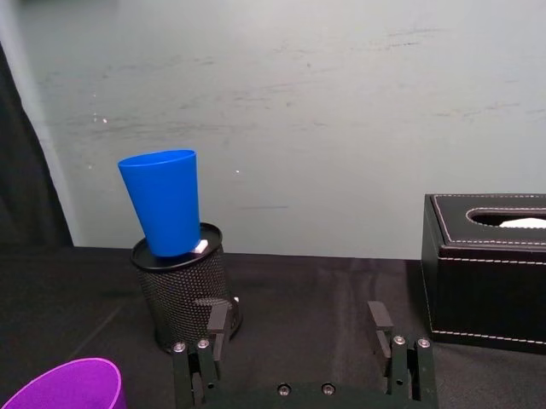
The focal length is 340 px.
What's the real length of the blue cup near x=159, y=179, longest dimension? -> About 3.7 in
Give me the width of the blue cup near x=159, y=179, please. -> About 2.0 in
From this vantage point, how far off is the blue cup near x=159, y=179? -> About 9.8 in
Give the depth of the purple cup near x=82, y=383 relative to the camera. -> About 7.9 in
